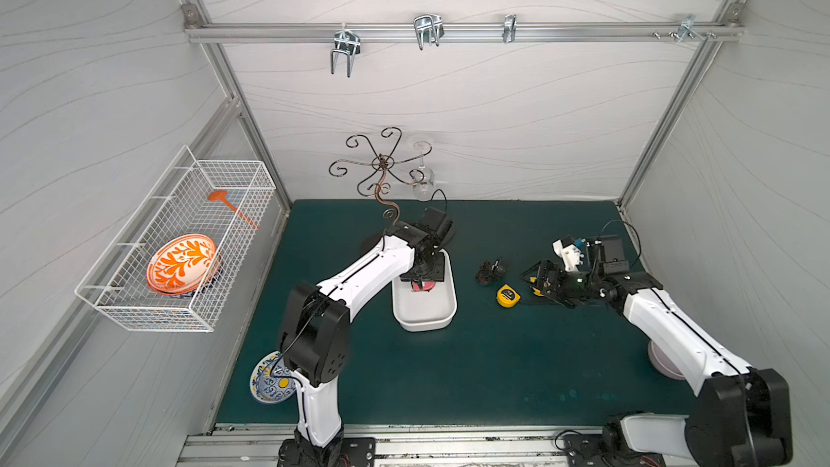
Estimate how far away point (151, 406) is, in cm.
67.3
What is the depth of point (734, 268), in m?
0.807
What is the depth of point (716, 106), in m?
0.873
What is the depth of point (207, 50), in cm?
83.8
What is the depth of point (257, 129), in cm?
102.4
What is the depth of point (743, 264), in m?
0.789
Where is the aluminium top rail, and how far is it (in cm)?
(330, 32), 79.5 cm
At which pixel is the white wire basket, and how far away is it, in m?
(176, 268), 0.643 m
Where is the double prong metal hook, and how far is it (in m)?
(346, 41), 0.795 m
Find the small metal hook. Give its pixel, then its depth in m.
(509, 29), 0.801 m
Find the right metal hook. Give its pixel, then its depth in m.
(688, 20), 0.780 m
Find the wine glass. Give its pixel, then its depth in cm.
(424, 181), 97.1 cm
